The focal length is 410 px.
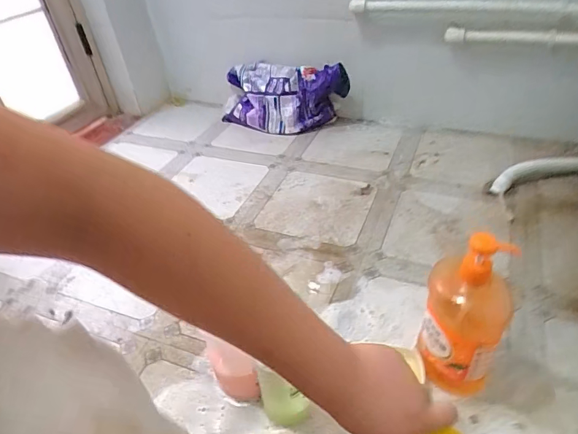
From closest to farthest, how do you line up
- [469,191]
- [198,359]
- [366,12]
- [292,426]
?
[292,426] < [198,359] < [469,191] < [366,12]

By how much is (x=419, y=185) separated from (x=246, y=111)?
594 millimetres

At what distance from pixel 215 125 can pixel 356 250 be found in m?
0.73

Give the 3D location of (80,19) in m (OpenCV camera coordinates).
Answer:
(-0.601, -0.571, 1.215)

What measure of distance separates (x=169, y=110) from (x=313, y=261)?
92.7 cm

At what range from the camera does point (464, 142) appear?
108.6 centimetres

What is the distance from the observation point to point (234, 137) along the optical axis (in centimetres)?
130.9

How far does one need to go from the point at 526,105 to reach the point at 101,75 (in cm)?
127.4

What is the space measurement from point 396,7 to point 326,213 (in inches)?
19.92

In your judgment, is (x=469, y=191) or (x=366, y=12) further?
(x=366, y=12)

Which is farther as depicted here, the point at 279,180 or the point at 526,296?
the point at 279,180

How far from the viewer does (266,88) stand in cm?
120.9

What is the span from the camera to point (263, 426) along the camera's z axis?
1.935 feet

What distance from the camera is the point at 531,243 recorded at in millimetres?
799

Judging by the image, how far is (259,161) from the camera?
114.8cm

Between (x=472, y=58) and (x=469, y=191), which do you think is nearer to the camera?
(x=469, y=191)

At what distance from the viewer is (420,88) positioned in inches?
51.43

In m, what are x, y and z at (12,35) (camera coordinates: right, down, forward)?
(-0.770, -0.506, 1.177)

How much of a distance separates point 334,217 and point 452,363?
1.442ft

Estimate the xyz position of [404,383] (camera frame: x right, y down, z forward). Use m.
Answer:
(0.089, 0.130, 0.318)

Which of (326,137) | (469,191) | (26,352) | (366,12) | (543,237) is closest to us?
(26,352)

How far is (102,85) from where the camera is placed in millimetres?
1315

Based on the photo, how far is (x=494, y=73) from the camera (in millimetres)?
1105
